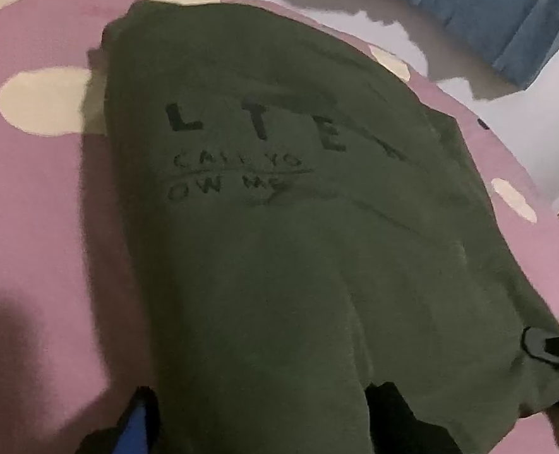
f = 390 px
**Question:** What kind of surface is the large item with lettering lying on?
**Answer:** It is lying on a pink surface patterned with pale cream spots.

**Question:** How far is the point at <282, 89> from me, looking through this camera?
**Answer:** The point at <282, 89> sits about 0.181 m away.

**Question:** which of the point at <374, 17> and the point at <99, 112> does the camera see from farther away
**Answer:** The point at <374, 17> sits farther back.

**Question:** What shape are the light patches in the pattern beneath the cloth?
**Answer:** They are rounded, like ovals or spots.

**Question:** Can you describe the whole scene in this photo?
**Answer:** A dark green piece of cloth with dark lettering fills most of the view, lying on a pink surface with pale spots. Dark gripper parts show at the bottom and right edges. A blue-grey item sits in the top right corner.

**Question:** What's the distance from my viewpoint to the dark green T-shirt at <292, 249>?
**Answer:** The camera is 0.104 m from the dark green T-shirt at <292, 249>.

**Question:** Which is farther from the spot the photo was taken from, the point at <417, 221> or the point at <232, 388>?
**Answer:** The point at <417, 221>, I'd say.

